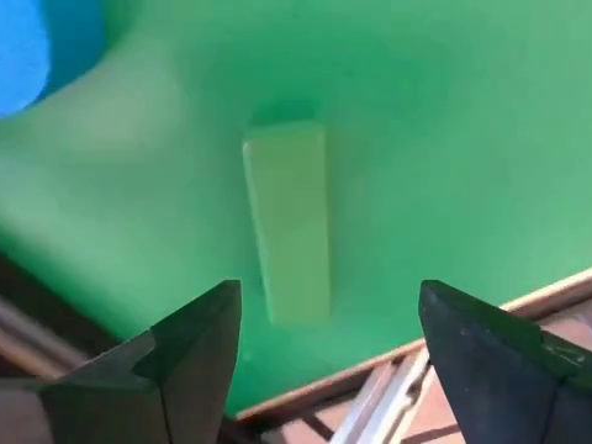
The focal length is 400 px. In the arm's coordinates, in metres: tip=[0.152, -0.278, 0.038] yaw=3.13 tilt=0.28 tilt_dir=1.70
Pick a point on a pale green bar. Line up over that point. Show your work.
Pale green bar: at (289, 221)
Spot straight below the gripper: (320, 217)
Offset right in the picture ~ -0.011 m
Offset up in the picture ~ -0.001 m
Picture right, in the arm's axes = (cos(yaw), sin(yaw)) = (cos(3.13), sin(3.13)) = (-1.000, 0.012)
Picture up, in the arm's axes = (-sin(yaw), cos(yaw)) = (-0.012, -1.000)
Move = offset right * picture right + offset up * picture up = -0.011 * (-1.000, 0.012) + (-0.001) * (-0.012, -1.000) = (0.011, 0.001) m
Target = tip + move = (0.152, -0.278) + (0.011, 0.001) = (0.163, -0.277) m
Length of the move = sqrt(0.011**2 + 0.001**2) = 0.011 m
Already lined up (within 0.02 m)? 0.011 < 0.02, so yes
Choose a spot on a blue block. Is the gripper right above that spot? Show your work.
Blue block: at (4, 52)
Spot straight below the gripper: (320, 217)
Offset right in the picture ~ -0.072 m
Offset up in the picture ~ 0.061 m
Picture right, in the arm's axes = (cos(yaw), sin(yaw)) = (cos(3.13), sin(3.13)) = (-1.000, 0.012)
Picture up, in the arm's axes = (-sin(yaw), cos(yaw)) = (-0.012, -1.000)
Move = offset right * picture right + offset up * picture up = -0.072 * (-1.000, 0.012) + 0.061 * (-0.012, -1.000) = (0.071, -0.062) m
Target = tip + move = (0.152, -0.278) + (0.071, -0.062) = (0.223, -0.340) m
Length of the move = sqrt(0.071**2 + (-0.062)**2) = 0.094 m
Lined up (within 0.02 m)? 0.094 >= 0.02, so no
